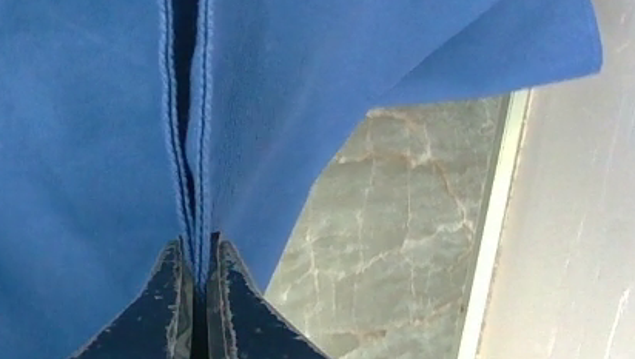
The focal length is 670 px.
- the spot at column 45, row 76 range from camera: 23.4 cm
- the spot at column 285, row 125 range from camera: 20.2 cm
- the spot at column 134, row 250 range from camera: 26.4 cm
